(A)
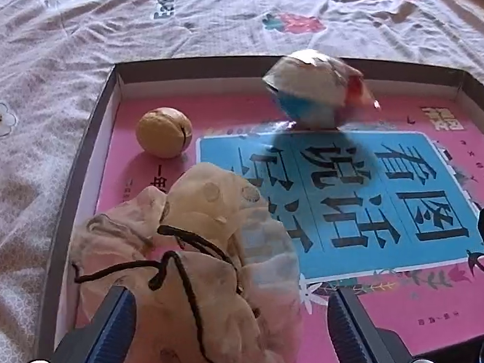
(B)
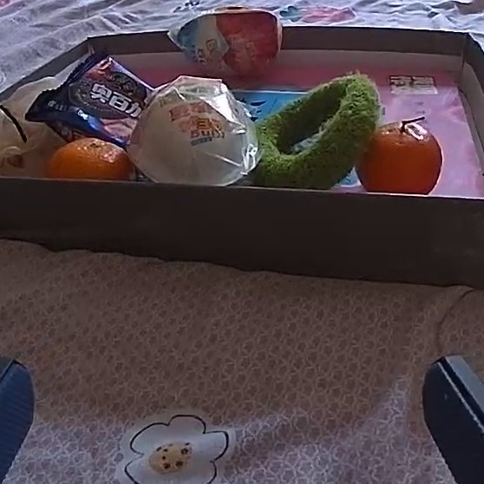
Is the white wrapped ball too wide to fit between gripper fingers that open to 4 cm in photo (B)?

yes

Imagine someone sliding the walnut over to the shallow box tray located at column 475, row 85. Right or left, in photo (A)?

right

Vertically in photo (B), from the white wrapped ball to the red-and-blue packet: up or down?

up

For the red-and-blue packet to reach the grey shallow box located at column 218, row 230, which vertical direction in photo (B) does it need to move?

down

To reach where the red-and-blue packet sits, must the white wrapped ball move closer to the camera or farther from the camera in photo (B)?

farther

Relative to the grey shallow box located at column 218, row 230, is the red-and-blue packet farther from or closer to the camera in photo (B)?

farther

